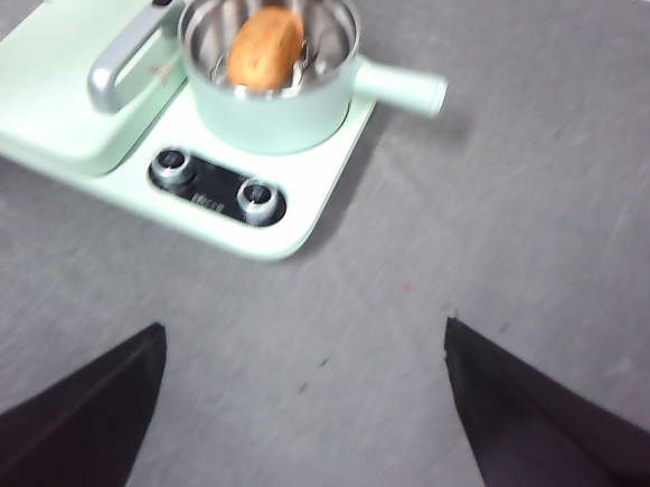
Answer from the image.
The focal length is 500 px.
> A robot computes the horizontal offset from the lid to the potato in image pixels, with x increasing rightward. Is that offset negative or positive?
positive
> Slicing the image top to bottom at a point between the potato and the lid, would the lid be in the right or left half?
left
